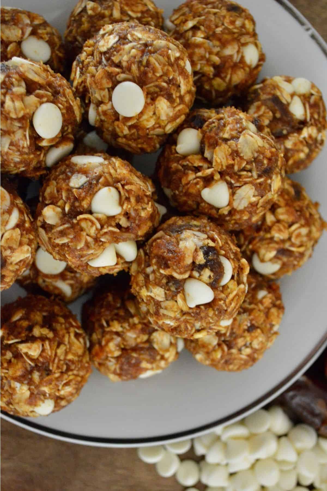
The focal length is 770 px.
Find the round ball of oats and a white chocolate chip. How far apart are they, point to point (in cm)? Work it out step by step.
Round ball of oats: at (134, 85), depth ≈ 22.6 cm
White chocolate chip: at (47, 120), depth ≈ 22.4 cm
Difference in the image plane ≈ 2.7 cm
Depth difference = 22.6 - 22.4 = 0.2 cm
Straight-line distance = sqrt(difference in the image plane^2 + depth difference^2) = sqrt(2.7^2 + 0.2^2) = 2.7 cm
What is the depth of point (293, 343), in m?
0.304
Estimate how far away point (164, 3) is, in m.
0.291
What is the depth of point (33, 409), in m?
0.260
